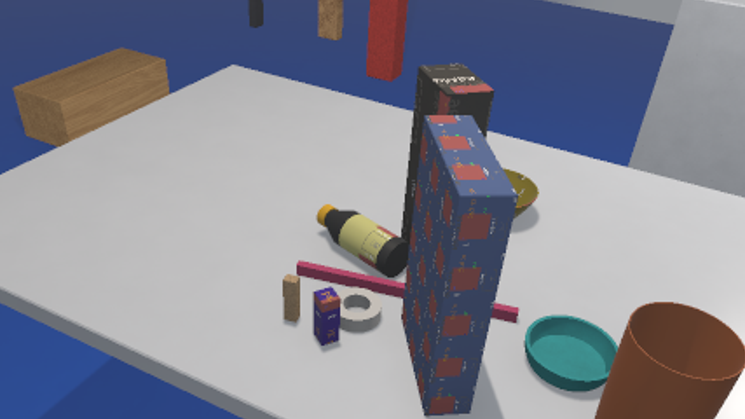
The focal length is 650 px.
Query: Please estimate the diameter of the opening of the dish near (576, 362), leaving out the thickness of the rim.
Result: 9.4 cm
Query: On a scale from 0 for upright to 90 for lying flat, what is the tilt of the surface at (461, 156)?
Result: 90°
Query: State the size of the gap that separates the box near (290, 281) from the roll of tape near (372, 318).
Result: 3.6 cm
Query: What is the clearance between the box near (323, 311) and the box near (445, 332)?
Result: 7.6 cm
